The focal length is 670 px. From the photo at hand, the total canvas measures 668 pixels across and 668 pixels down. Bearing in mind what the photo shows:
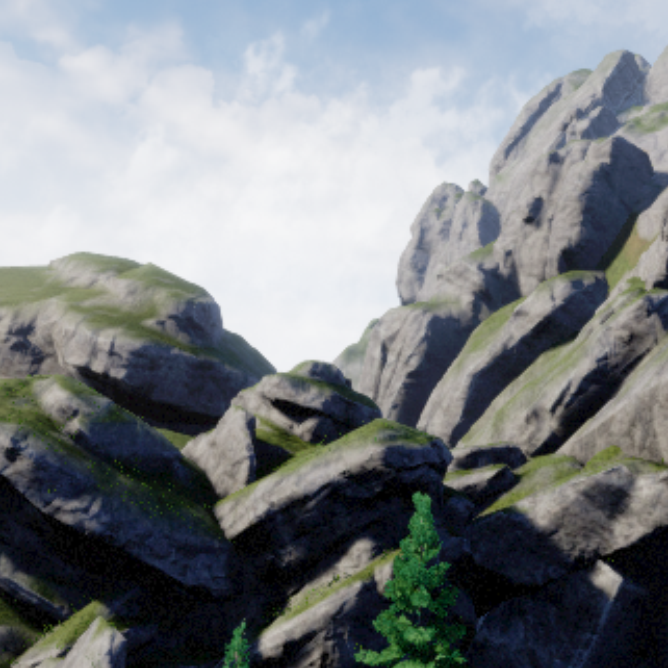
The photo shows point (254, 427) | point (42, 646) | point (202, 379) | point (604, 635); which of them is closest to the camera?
point (42, 646)

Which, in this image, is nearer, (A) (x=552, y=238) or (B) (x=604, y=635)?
(B) (x=604, y=635)

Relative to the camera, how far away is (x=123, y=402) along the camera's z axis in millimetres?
61000

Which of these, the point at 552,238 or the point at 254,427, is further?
the point at 552,238

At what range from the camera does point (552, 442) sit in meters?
48.2

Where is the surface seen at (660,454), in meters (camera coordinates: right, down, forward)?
(18.34, 6.59, 37.41)

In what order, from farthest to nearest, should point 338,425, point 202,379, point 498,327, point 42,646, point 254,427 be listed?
1. point 498,327
2. point 202,379
3. point 338,425
4. point 254,427
5. point 42,646

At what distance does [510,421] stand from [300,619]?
2284 centimetres

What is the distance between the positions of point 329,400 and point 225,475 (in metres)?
8.17

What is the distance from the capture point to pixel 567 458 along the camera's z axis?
41.7 m

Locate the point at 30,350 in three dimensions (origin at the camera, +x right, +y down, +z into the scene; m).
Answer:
(-27.25, 0.93, 64.64)

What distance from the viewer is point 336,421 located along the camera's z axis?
4522 cm

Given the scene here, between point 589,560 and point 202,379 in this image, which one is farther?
point 202,379

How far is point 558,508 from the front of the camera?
37049 millimetres

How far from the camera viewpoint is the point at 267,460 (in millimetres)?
42286

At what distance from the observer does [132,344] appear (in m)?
59.7

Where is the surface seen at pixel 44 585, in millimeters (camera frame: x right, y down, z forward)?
(-13539, 11535, 35957)

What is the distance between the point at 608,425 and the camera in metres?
41.2

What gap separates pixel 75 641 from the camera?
3304 centimetres

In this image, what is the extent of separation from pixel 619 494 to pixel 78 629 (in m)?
27.0

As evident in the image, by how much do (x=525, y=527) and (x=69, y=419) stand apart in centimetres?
2480

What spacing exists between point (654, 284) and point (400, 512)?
35303mm

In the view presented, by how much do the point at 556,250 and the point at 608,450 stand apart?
40.5 metres
